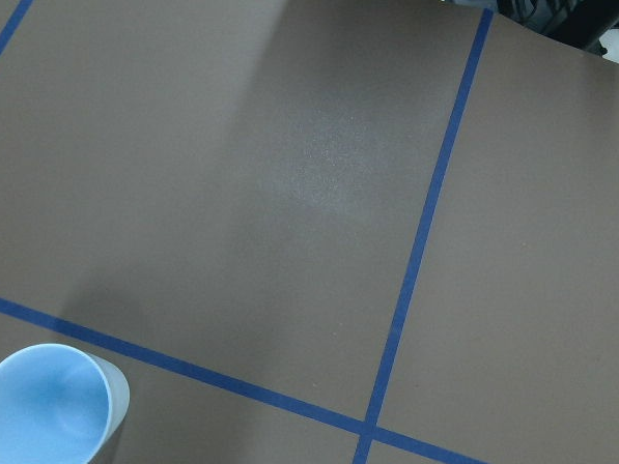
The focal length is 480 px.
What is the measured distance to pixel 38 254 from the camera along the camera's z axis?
0.372 meters

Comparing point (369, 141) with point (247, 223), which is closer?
point (247, 223)

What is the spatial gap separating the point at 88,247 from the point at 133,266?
0.039 metres

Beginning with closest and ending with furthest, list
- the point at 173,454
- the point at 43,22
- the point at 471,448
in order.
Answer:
the point at 173,454, the point at 471,448, the point at 43,22

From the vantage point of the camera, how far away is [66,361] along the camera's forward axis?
343 mm

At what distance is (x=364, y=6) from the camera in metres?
0.457

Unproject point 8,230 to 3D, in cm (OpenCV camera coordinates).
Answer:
(-23.7, -0.1, 37.3)

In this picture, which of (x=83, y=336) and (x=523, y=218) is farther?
(x=523, y=218)

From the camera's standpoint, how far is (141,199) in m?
0.391

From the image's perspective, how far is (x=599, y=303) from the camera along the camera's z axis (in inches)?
16.20

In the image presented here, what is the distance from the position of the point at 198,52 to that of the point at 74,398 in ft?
0.996

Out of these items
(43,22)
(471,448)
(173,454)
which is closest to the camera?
(173,454)

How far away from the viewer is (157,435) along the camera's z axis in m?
0.351

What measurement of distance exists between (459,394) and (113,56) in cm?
40.8

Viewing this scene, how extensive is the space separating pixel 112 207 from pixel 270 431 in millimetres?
216

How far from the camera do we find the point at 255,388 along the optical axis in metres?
0.366

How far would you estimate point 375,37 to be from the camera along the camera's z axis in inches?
17.71

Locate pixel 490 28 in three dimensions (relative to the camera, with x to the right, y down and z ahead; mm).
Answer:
(176, -198, 466)

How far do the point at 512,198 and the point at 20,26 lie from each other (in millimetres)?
459

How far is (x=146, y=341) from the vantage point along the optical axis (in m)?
0.365

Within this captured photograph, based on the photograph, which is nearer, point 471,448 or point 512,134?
point 471,448

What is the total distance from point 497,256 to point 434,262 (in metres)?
0.056

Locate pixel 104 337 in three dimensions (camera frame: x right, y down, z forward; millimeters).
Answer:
(-156, 80, 363)
